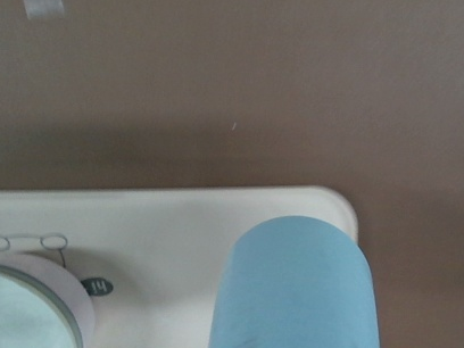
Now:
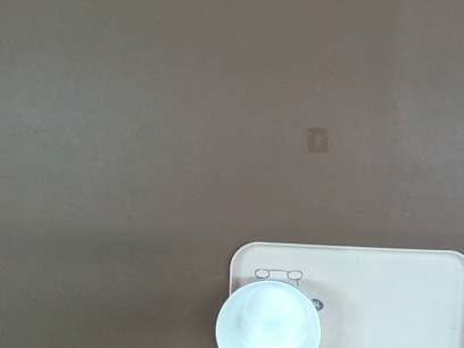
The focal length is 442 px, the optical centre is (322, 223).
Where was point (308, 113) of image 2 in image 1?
out of view
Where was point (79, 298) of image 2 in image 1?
out of view
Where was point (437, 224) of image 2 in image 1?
[289, 141]
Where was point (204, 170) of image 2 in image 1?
out of view
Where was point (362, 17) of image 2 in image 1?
out of view
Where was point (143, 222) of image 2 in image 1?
out of view
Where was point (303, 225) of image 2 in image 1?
[50, 157]
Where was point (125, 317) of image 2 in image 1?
out of view
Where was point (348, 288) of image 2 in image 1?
[149, 257]
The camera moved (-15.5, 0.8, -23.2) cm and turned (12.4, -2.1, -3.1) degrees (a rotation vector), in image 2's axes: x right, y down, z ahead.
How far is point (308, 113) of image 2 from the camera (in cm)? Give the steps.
Same point in image 1: out of view, so can't triangulate
Depth ≈ 54.0 cm
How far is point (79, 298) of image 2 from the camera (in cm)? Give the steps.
Same point in image 1: out of view, so can't triangulate
Depth ≈ 54.8 cm
